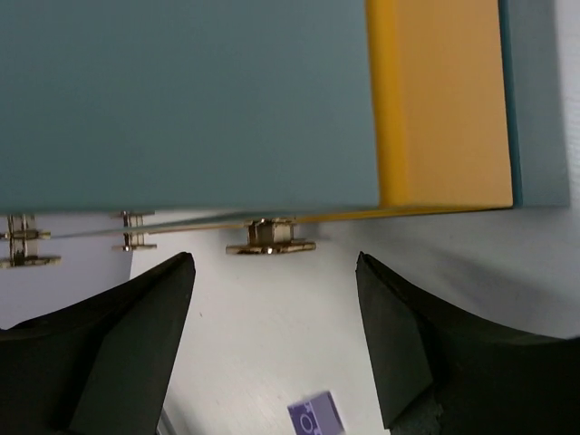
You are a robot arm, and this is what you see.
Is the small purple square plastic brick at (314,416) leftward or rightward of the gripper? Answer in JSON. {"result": "right"}
